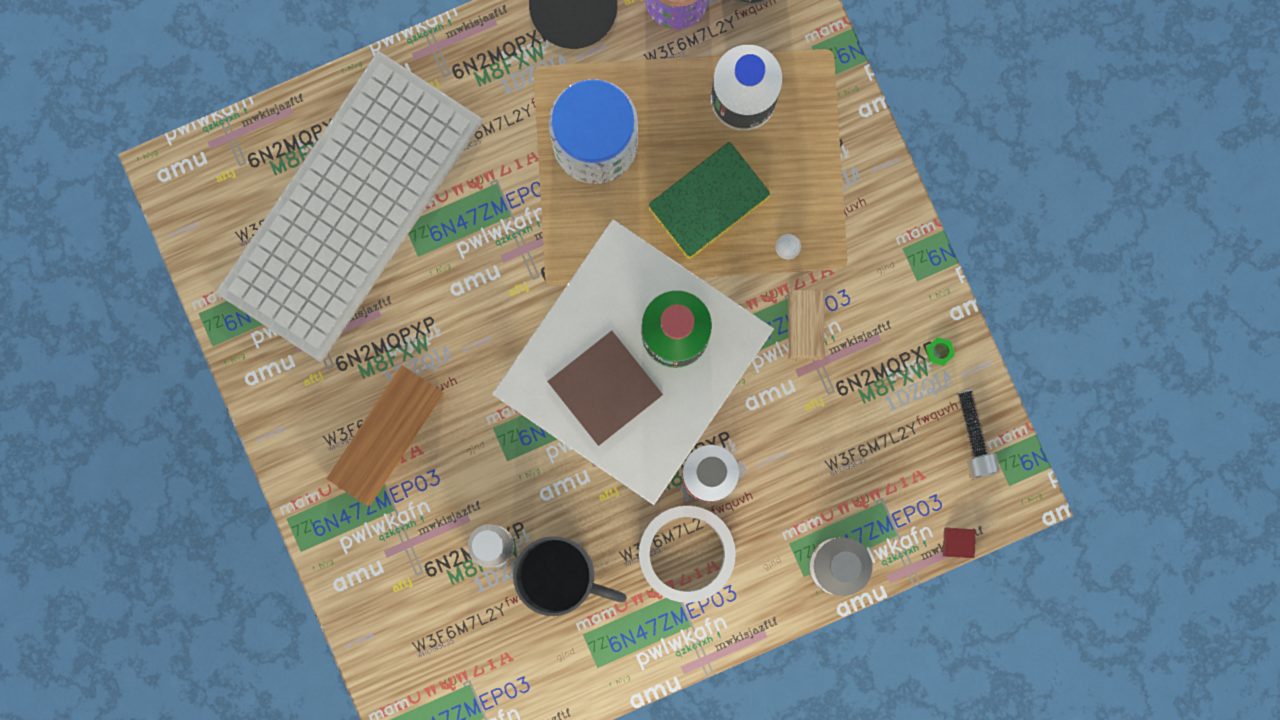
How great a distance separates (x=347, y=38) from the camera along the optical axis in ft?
11.007

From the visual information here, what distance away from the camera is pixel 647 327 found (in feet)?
7.933

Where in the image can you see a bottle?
(710, 473)

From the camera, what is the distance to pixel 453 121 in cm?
272.3

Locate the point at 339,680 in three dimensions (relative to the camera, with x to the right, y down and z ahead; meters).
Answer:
(-0.374, 0.399, 3.296)

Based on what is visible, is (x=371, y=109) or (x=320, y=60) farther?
(x=320, y=60)

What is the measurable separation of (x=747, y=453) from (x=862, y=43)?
2.716ft

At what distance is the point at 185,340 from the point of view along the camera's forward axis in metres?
3.327

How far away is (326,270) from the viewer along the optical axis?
2715 millimetres

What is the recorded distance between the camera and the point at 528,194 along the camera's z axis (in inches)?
107.65

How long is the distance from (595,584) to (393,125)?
0.519m

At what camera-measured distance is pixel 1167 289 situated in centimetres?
333.1

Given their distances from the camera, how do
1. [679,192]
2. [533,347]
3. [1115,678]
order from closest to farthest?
[533,347], [679,192], [1115,678]

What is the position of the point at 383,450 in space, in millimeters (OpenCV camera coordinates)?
(-259, 91, 2671)

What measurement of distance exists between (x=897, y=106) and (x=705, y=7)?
68.2cm

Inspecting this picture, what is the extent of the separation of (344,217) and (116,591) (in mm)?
812

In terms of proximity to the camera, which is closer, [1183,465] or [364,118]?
[364,118]

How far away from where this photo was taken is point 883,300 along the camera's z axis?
107.32 inches
